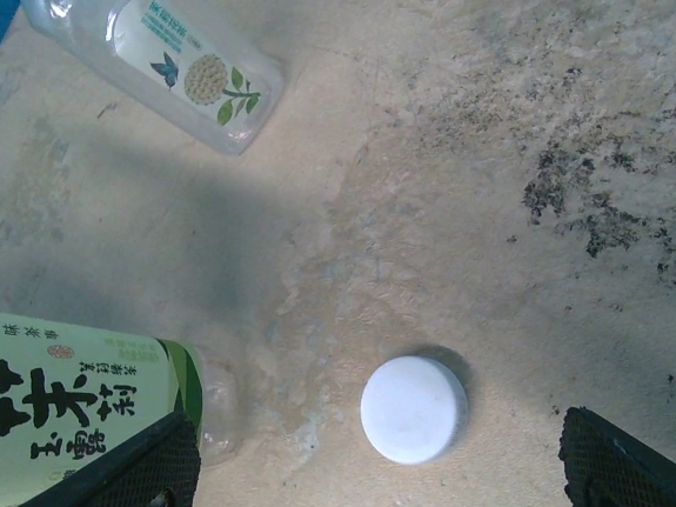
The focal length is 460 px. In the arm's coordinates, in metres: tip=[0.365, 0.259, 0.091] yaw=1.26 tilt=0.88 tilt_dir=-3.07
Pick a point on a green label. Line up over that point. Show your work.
Green label: at (78, 406)
Spot straight below the gripper: (477, 432)
Offset right in the picture ≈ -0.108 m
Offset up in the picture ≈ 0.008 m
Picture right, in the arm's axes = (cos(yaw), sin(yaw)) = (cos(1.26), sin(1.26)) = (0.306, 0.952)
Picture up, in the arm's axes = (-sin(yaw), cos(yaw)) = (-0.952, 0.306)
Move = offset right · picture right + offset up · picture up = -0.108 · (0.306, 0.952) + 0.008 · (-0.952, 0.306) = (-0.041, -0.100) m
New position = tip + move = (0.365, 0.259) + (-0.041, -0.100) = (0.324, 0.159) m
Length of the move = √((-0.041)² + (-0.100)²) = 0.108 m
Lined up before the move (within 0.02 m)? 0.108 ≥ 0.02, so no
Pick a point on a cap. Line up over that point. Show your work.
Cap: at (413, 408)
Spot straight below the gripper: (477, 432)
Offset right in the picture ≈ -0.021 m
Offset up in the picture ≈ 0.009 m
Picture right, in the arm's axes = (cos(yaw), sin(yaw)) = (cos(1.26), sin(1.26)) = (0.306, 0.952)
Picture up, in the arm's axes = (-sin(yaw), cos(yaw)) = (-0.952, 0.306)
Move = offset right · picture right + offset up · picture up = -0.021 · (0.306, 0.952) + 0.009 · (-0.952, 0.306) = (-0.015, -0.017) m
New position = tip + move = (0.365, 0.259) + (-0.015, -0.017) = (0.350, 0.242) m
Length of the move = √((-0.015)² + (-0.017)²) = 0.023 m
Lined up before the move (within 0.02 m)? 0.023 ≥ 0.02, so no
